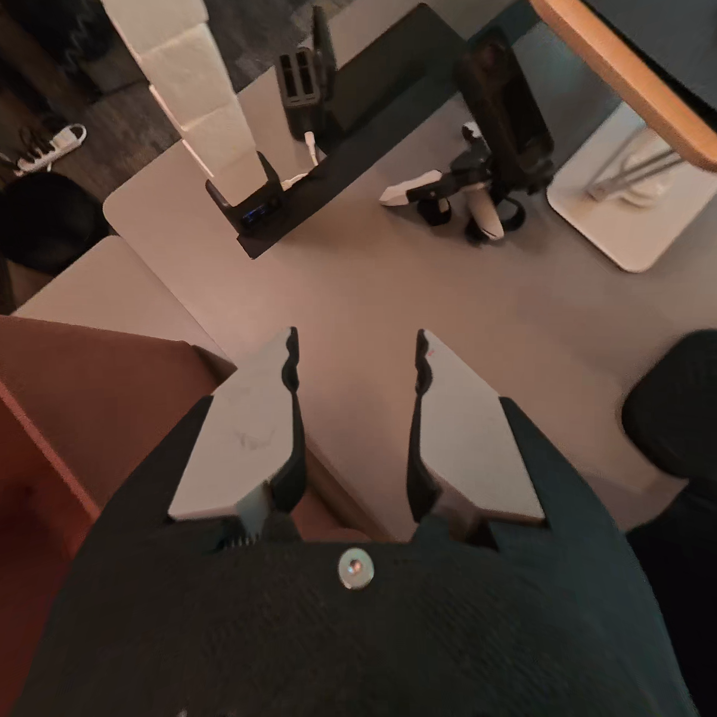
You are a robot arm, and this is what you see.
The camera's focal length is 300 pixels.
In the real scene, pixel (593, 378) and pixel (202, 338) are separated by 51.7 cm, point to point.
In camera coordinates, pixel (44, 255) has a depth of 110.6 cm.
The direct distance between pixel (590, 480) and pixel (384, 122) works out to 53.3 cm.
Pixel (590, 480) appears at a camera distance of 37.0 cm.
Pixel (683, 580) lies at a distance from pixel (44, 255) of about 180.8 cm.
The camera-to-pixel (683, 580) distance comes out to 32.7 cm.
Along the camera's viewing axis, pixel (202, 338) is 41.4 cm out.
